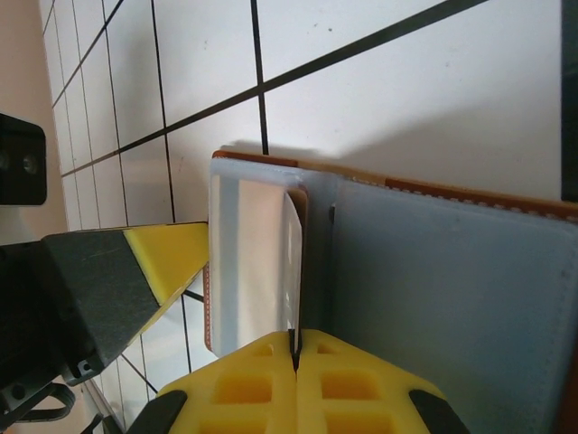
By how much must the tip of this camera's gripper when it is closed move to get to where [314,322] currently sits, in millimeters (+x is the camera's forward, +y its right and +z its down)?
(28, 7, 0)

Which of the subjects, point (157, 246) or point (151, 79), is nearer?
point (157, 246)

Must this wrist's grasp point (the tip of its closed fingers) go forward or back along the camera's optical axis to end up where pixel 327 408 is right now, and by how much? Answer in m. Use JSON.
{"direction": "back", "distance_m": 0.035}

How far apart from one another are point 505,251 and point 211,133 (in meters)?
0.139

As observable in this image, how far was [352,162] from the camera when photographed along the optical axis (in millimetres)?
111

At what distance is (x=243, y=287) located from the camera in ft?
0.483

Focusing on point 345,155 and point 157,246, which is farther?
point 157,246

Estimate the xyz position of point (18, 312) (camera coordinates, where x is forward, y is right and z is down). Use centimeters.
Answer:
(14.5, -11.1, 3.7)

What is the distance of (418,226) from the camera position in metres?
0.091

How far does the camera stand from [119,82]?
0.897 ft

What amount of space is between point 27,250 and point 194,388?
130mm

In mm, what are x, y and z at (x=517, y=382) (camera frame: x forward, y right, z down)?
(77, 50, 35)

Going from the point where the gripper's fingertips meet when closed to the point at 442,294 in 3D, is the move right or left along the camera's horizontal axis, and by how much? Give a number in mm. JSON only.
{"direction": "right", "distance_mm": 36}

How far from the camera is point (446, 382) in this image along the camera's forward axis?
90 millimetres

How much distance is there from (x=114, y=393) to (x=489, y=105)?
0.489 meters

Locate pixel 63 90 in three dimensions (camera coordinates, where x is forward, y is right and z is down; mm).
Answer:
(446, -284, -164)

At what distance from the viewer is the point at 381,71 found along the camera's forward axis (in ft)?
0.327

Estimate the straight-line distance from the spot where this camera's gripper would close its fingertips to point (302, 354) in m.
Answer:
0.017

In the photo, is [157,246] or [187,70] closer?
[157,246]

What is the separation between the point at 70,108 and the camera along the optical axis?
0.419 metres

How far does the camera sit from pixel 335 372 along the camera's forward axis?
70 millimetres

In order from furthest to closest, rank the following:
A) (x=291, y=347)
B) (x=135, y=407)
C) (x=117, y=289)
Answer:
(x=135, y=407) > (x=117, y=289) > (x=291, y=347)

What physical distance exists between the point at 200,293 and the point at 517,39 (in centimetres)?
18.4

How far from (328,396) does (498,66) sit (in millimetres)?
79

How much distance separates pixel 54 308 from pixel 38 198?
67 millimetres

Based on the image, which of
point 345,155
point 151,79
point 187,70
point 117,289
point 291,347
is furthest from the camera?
point 151,79

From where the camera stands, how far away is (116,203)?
319mm
